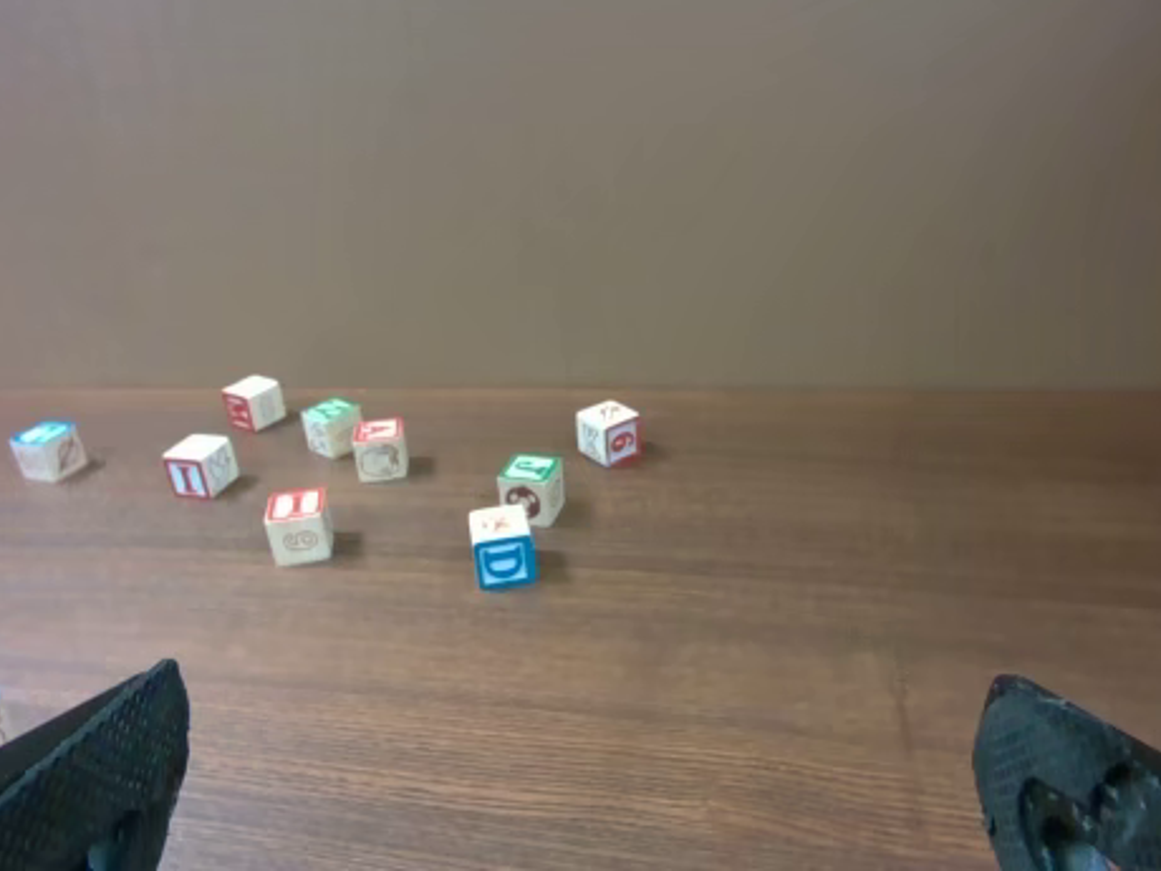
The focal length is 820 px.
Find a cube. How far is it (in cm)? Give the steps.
Position in the image: (498, 526)
Opposite edges: (497, 508), (509, 586)
Size in pixels = sqrt((509 - 497)^2 + (586 - 508)^2) = 79 px
Actual size: about 4.0 cm
Depth = focal length * actual size / size in pixels = 820 * 4.0 / 79 = 41.5 cm
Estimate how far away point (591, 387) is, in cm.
64.4
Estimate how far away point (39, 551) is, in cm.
48.0
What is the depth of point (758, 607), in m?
0.40
